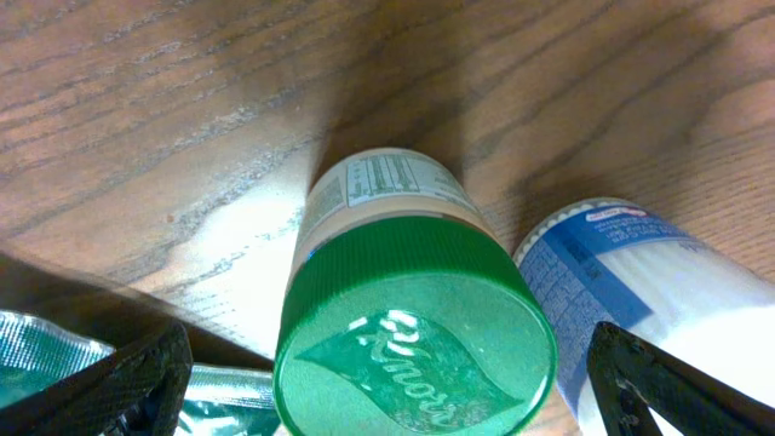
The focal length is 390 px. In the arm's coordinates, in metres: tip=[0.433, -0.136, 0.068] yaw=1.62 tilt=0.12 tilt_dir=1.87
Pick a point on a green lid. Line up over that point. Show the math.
Green lid: pixel (418, 349)
Going straight down, the gripper lands at: (383, 360)
Offset right in the picture ~ 0.007 m
Offset up in the picture ~ 0.007 m
Picture right, in the arm's axes = (cos(yaw), sin(yaw)) = (cos(1.62), sin(1.62)) = (-0.049, 0.999)
Picture up, in the arm's axes = (-sin(yaw), cos(yaw)) = (-0.999, -0.049)
Move = offset right * picture right + offset up * picture up = 0.007 * (-0.049, 0.999) + 0.007 * (-0.999, -0.049) = (-0.007, 0.007) m
New position = tip + move = (0.433, -0.136) + (-0.007, 0.007) = (0.426, -0.129) m
Length of the move = sqrt((-0.007)**2 + 0.007**2) = 0.010 m
Lined up already (within 0.02 m)? 0.010 < 0.02, so yes
